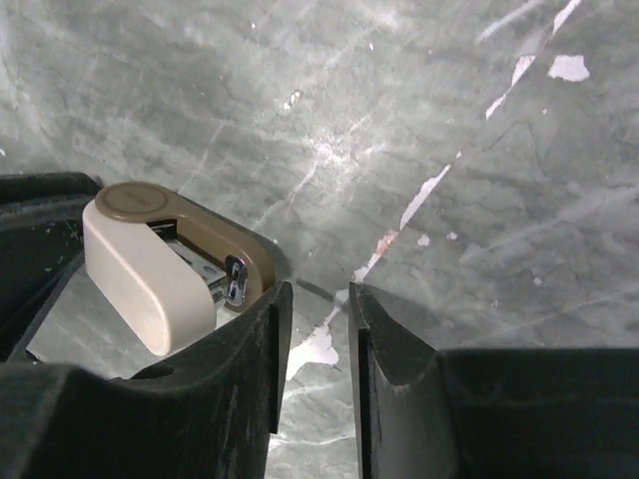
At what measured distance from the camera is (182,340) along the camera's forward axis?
0.396ft

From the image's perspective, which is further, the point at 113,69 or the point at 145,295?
the point at 113,69

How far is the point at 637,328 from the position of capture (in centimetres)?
12.4

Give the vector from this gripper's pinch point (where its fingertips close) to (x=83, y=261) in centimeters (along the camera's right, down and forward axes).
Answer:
(-8.5, -1.0, 1.0)

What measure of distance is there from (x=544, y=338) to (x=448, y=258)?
0.04 metres

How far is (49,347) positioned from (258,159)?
6.99 inches

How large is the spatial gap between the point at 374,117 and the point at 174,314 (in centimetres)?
7.8

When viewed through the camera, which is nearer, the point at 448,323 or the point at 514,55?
the point at 514,55

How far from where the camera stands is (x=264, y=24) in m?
0.12

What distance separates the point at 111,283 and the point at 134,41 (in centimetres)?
7.7

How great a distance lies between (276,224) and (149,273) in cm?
4.6

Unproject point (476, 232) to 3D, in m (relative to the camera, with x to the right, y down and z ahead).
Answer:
(0.047, -0.002, 0.128)

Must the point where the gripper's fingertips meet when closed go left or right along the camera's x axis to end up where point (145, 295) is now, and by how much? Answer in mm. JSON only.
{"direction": "left", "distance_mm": 48}

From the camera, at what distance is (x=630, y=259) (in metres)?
0.12

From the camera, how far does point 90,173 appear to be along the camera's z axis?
17.2 centimetres

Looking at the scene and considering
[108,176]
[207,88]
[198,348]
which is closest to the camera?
[198,348]

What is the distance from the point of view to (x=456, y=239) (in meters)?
0.13

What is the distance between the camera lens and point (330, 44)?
4.71 inches

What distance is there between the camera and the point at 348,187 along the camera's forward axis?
0.447 feet

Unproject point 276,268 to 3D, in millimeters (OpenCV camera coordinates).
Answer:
(-16, 11, 160)

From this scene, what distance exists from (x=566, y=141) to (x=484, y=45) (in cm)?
3.3

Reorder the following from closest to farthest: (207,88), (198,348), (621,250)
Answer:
(198,348) → (621,250) → (207,88)

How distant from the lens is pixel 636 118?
10.2 cm

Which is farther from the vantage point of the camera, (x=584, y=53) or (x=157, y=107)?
(x=157, y=107)

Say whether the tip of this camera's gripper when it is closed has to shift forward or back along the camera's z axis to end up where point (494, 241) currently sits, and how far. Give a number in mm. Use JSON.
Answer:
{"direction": "back", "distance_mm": 22}

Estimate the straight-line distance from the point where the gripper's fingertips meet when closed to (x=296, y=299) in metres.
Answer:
0.02

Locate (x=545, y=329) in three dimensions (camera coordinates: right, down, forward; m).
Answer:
(0.072, 0.029, 0.134)
